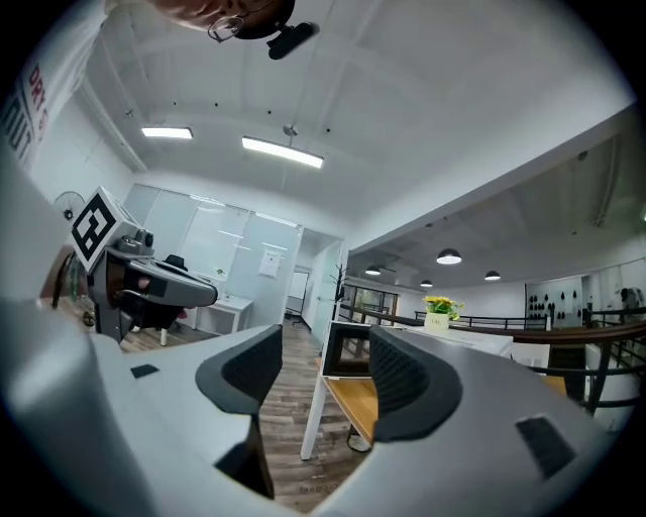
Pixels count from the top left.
Tell me the distance from the viewpoint to the spot at pixel (386, 152).
A) 13 ft
B) 4 ft
C) 7 ft
D) 3 ft
C
Estimate how far from the lens the spot at pixel (254, 313) is.
A) 3 ft
B) 5 ft
C) 13 ft
D) 8 ft
D
distance the spot at pixel (217, 137) and the spot at pixel (274, 134)
A) 6 ft
B) 9 ft
C) 4 ft
D) 14 ft
C
The spot at pixel (245, 156) vs the spot at pixel (274, 134): is the first one nearer the camera?
A) No
B) Yes
A
Camera distance of the spot at pixel (249, 288)?
A) 15 ft
B) 28 ft
C) 50 ft
D) 8 ft
D
